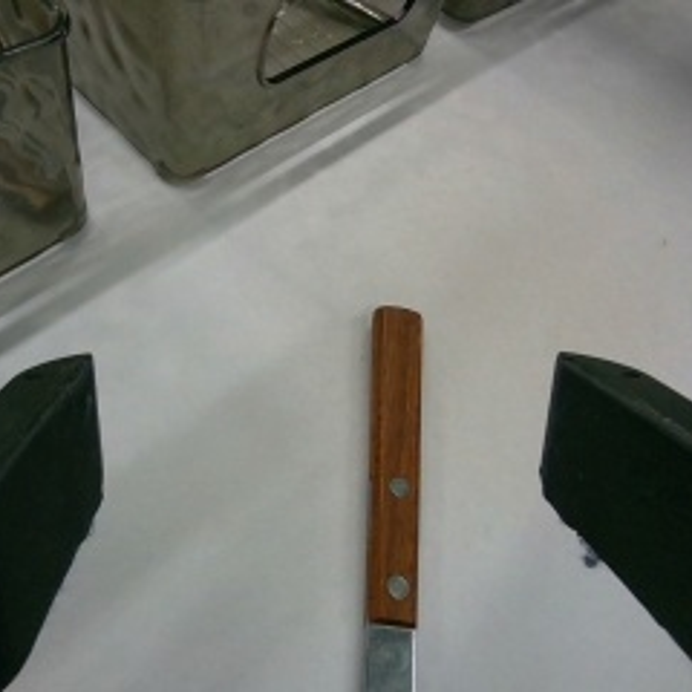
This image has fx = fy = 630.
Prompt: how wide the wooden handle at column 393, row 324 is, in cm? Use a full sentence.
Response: The width of the wooden handle at column 393, row 324 is 1.4 centimeters.

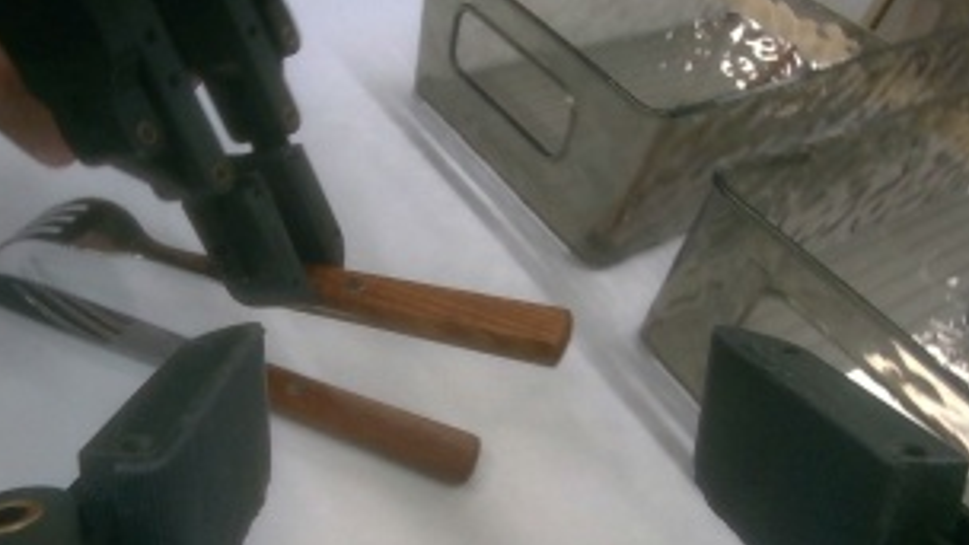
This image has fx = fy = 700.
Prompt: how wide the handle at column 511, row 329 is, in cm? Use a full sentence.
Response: The width of the handle at column 511, row 329 is 1.4 centimeters.

